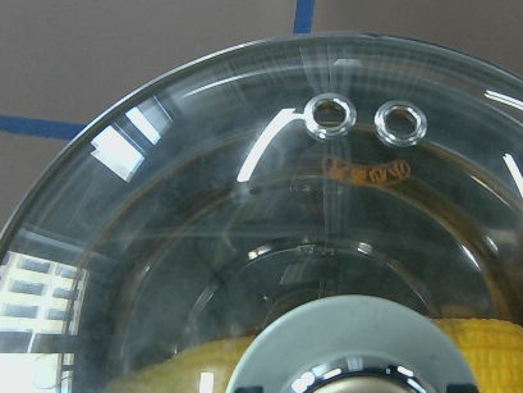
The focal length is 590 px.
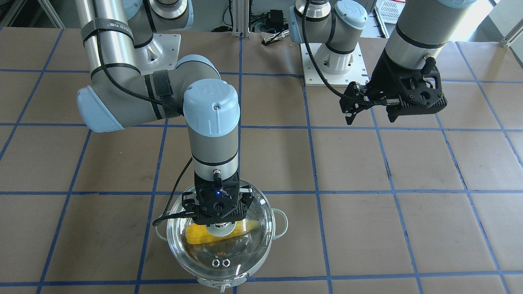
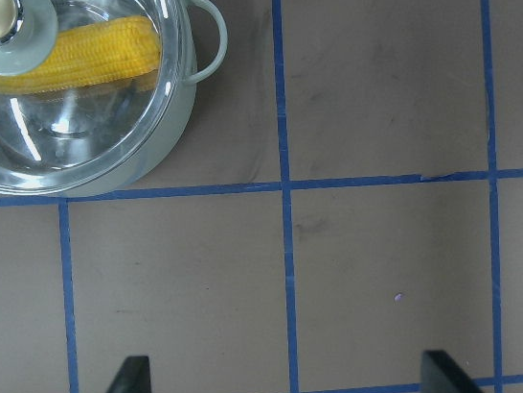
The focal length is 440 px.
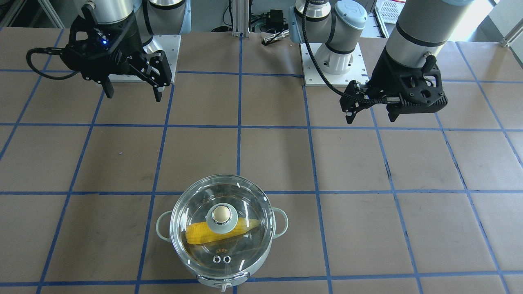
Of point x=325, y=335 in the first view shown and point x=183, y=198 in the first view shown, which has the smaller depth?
point x=325, y=335 in the first view shown
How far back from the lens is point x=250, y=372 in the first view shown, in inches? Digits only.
6.2
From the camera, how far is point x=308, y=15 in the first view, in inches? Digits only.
13.6
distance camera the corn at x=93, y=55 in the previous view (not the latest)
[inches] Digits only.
15.2
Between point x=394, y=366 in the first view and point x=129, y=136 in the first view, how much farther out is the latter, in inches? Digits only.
2.6
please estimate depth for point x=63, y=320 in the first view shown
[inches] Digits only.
8.4
